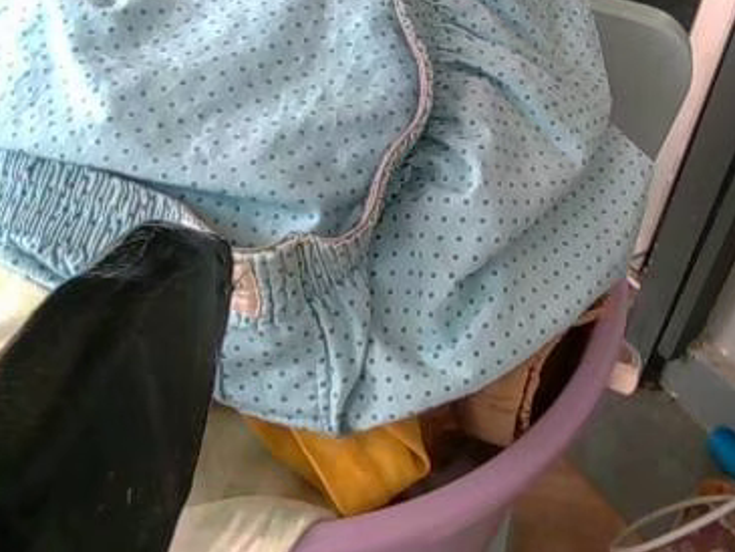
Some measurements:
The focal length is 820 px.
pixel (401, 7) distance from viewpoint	28 cm.
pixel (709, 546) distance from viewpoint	88 cm.
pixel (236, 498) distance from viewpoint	28 cm.
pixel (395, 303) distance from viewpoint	26 cm.
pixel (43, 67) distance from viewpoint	27 cm.
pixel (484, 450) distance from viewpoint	32 cm.
